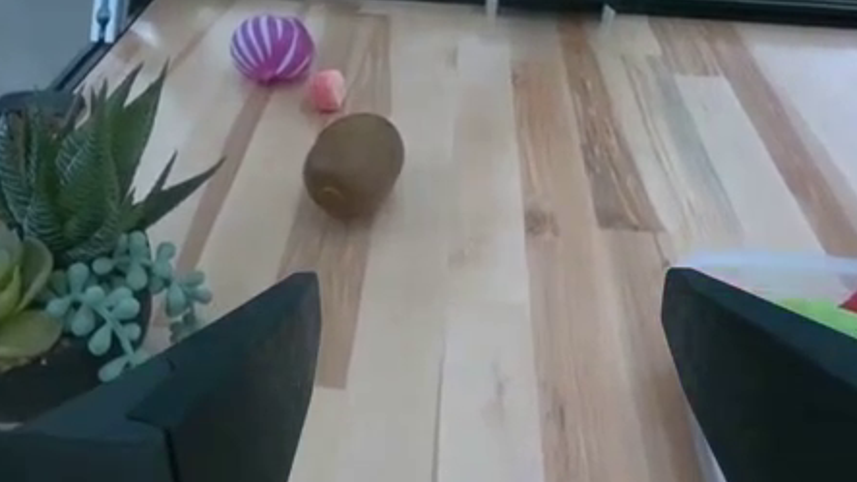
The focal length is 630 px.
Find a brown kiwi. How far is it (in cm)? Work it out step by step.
Position in the image: (356, 155)
Edges: (323, 210), (384, 118)
Size in pixels = sqrt((384 - 323)^2 + (210 - 118)^2) = 110 px
Physical size: about 6.3 cm
Depth = focal length * physical size / size in pixels = 630 * 6.3 / 110 = 36.1 cm
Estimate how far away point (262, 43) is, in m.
0.448
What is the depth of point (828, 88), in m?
0.506
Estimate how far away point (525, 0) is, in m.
0.571
